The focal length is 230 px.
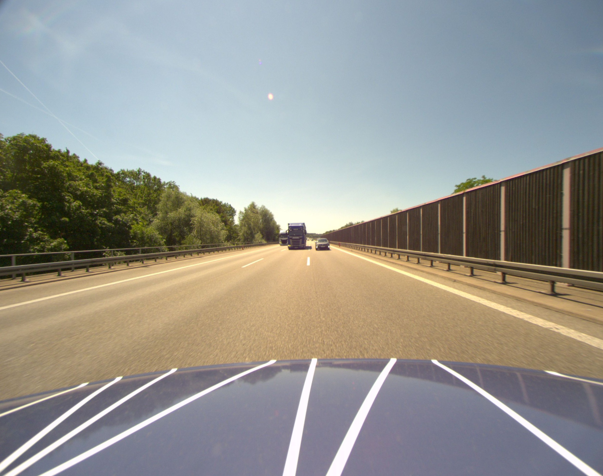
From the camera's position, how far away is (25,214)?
45.0ft

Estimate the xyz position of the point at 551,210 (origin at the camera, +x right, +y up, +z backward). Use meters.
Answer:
(6.88, 0.77, -6.03)

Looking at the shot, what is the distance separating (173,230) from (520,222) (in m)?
46.5

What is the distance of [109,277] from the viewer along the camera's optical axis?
12222 millimetres

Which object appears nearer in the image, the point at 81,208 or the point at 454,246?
the point at 454,246

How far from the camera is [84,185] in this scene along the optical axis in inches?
751

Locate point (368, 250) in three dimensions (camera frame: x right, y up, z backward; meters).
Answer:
(6.59, -1.24, -22.32)

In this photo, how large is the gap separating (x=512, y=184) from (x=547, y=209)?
1453 millimetres

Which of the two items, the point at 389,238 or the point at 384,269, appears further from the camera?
the point at 389,238

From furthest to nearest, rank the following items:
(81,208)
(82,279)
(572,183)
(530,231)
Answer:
(81,208), (82,279), (530,231), (572,183)

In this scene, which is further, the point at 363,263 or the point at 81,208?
the point at 81,208

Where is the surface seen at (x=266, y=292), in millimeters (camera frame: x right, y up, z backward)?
(-1067, -1731, -7415)

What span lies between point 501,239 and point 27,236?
23399 mm

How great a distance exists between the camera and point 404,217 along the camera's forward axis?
16.1 meters

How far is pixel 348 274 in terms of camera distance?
10308 mm

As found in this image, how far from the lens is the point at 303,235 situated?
3385 cm

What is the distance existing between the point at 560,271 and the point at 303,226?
29218 millimetres

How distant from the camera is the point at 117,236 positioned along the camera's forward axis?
20.7m

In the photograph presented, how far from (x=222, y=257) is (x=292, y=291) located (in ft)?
56.4

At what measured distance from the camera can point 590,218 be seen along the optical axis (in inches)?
202

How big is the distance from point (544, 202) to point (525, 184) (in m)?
0.86

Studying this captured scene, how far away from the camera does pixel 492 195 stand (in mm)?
8157

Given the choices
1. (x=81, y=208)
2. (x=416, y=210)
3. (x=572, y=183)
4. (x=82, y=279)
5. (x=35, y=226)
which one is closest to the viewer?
(x=572, y=183)
